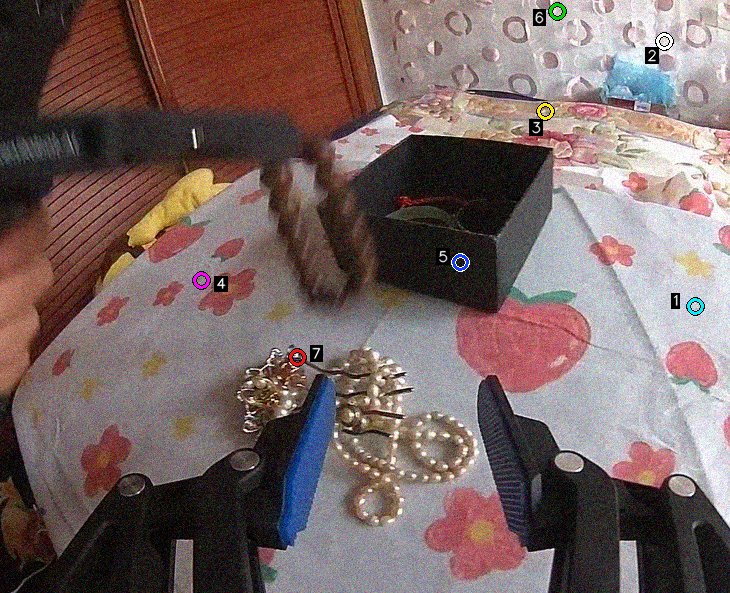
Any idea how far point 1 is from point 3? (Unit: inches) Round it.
47 inches
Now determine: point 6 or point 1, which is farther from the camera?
Point 6
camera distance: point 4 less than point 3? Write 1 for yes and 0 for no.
1
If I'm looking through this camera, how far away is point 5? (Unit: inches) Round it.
8 inches
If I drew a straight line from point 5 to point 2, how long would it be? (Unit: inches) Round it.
79 inches
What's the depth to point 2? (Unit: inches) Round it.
44 inches
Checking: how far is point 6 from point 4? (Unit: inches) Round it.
78 inches
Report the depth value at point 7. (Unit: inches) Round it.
9 inches
